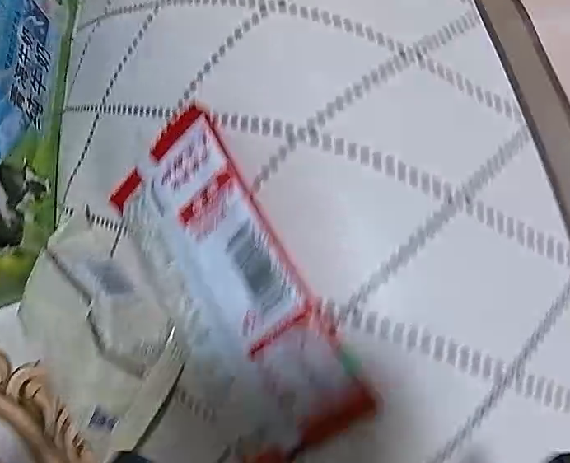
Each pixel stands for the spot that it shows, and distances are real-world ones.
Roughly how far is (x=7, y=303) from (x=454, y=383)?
25.0 centimetres

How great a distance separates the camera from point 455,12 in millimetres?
215

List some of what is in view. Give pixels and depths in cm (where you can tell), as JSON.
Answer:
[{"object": "red-and-white packet", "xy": [240, 284], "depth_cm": 18.2}, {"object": "clear packet", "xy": [111, 325]}]

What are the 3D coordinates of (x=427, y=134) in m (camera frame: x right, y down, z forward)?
(0.054, -0.038, 0.190)

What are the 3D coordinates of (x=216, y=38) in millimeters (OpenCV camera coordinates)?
(-31, -84, 209)

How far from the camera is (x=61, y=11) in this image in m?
0.304

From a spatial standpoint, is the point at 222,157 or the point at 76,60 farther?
the point at 76,60

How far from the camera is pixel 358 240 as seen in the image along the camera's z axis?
17.3 centimetres

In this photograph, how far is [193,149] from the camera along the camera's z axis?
201mm

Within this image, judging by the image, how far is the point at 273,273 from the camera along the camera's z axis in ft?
0.580

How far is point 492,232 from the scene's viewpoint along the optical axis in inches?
6.99

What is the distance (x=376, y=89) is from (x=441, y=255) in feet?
0.229

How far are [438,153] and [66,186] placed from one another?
193 mm

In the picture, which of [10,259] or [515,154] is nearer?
[515,154]

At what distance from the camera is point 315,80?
0.632 feet

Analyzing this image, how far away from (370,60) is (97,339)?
0.177m

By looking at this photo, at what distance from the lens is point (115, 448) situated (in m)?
0.208

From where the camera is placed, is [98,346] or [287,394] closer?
[287,394]
